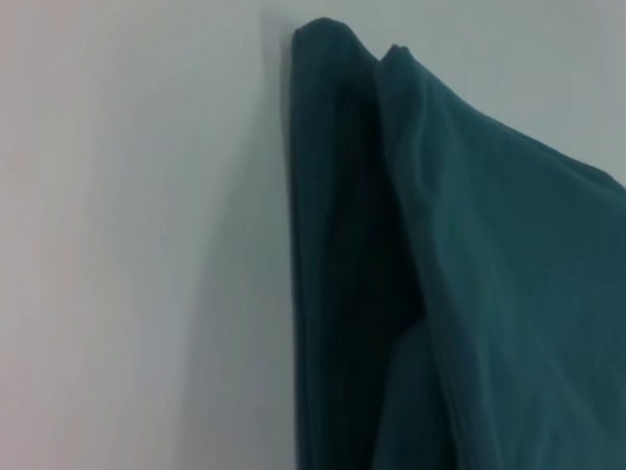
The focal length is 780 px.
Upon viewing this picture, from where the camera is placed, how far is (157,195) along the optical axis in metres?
0.216

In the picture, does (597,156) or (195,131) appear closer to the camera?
(195,131)

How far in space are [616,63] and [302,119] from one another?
277 millimetres

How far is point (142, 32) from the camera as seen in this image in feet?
0.779

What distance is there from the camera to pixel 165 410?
0.191m

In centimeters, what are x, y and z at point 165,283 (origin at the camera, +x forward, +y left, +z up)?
(20.6, 3.8, -1.3)

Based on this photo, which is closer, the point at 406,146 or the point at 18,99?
the point at 18,99

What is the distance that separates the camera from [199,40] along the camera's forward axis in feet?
0.825

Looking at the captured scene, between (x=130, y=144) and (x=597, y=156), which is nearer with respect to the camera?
(x=130, y=144)

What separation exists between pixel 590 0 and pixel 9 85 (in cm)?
38.6

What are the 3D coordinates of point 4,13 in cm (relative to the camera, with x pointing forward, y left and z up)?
(21.0, 8.1, 5.9)

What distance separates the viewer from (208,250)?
21.9cm

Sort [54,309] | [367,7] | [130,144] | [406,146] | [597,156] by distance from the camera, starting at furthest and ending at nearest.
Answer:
[597,156] > [367,7] > [406,146] > [130,144] > [54,309]

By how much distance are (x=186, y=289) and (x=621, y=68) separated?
351mm

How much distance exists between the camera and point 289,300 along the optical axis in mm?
229

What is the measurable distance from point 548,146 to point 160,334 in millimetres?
227

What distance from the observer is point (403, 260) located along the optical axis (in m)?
0.255

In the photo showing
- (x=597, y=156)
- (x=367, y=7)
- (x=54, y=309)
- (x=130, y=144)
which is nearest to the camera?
(x=54, y=309)

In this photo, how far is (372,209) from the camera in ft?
0.847

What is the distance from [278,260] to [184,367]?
1.88 inches

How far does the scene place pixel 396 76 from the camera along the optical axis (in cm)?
28.9

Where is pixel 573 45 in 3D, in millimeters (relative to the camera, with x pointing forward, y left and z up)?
(432, -145, 105)

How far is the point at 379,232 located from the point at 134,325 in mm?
92
